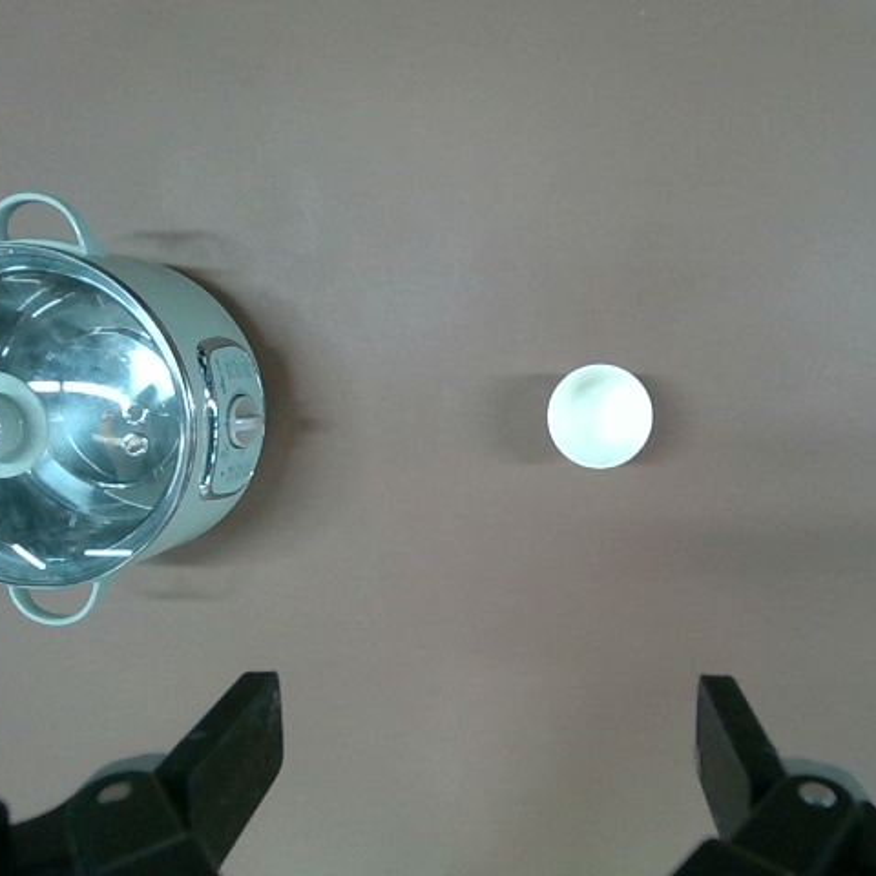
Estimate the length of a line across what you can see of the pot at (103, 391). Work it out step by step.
Physical size: about 25.2 cm
Edge pixels: (104, 247), (104, 594)
Apparent size = 594 - 247 = 347 px
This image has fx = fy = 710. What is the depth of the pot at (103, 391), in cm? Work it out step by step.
Depth = focal length * physical size / apparent size = 710 * 25.2 / 347 = 51.6 cm
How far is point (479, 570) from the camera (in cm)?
62.6
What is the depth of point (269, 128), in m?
0.585
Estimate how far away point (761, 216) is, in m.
0.577
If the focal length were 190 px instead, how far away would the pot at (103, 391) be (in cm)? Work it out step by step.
Depth = focal length * physical size / apparent size = 190 * 25.2 / 347 = 13.8 cm
